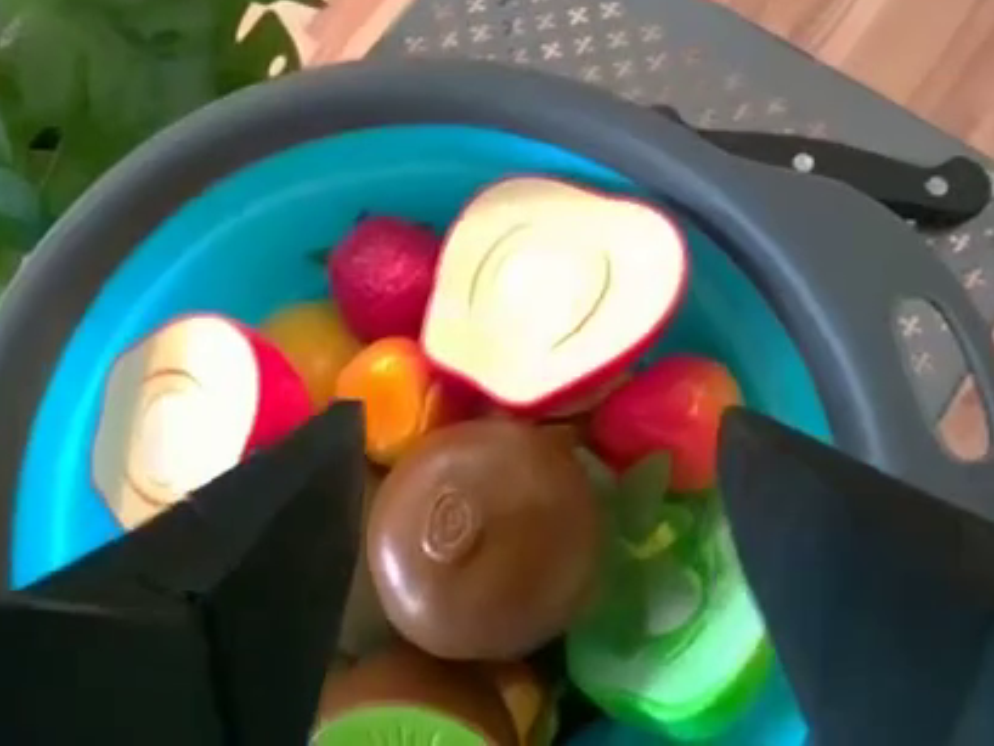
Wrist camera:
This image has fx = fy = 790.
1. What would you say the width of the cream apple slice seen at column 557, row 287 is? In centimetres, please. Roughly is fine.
5 cm
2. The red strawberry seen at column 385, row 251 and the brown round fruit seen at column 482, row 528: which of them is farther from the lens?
The red strawberry
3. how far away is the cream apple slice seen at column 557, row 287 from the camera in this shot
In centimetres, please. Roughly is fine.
18 cm
